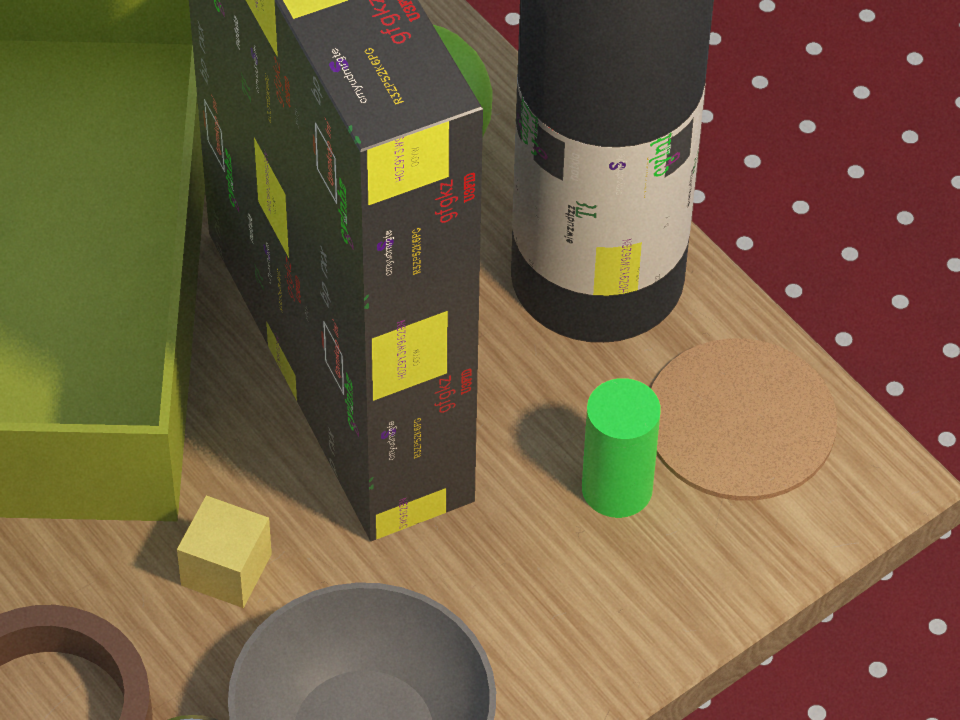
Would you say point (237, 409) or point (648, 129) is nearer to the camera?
point (648, 129)

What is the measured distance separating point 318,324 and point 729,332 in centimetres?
23.9

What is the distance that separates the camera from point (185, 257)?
1640 millimetres

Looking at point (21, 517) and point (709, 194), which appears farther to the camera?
point (709, 194)

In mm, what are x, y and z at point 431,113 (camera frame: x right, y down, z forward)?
(-20, -101, 1391)

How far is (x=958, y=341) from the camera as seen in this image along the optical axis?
2.504m

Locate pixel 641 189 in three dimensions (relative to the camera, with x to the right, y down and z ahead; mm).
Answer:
(76, -80, 1595)

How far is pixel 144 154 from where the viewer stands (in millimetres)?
1753

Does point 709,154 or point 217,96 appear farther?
point 709,154

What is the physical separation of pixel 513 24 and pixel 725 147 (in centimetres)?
20.2

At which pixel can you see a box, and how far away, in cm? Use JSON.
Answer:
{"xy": [353, 232], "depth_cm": 143.8}

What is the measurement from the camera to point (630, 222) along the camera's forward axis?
5.294ft

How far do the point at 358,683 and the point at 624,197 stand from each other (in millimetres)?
259

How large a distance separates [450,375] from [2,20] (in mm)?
387

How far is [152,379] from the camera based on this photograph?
1672mm

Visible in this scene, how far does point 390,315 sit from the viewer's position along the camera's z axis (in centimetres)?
148.1

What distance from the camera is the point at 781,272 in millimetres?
2538

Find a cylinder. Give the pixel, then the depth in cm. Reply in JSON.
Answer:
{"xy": [620, 447], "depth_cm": 158.3}

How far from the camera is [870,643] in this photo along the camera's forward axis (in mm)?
2355
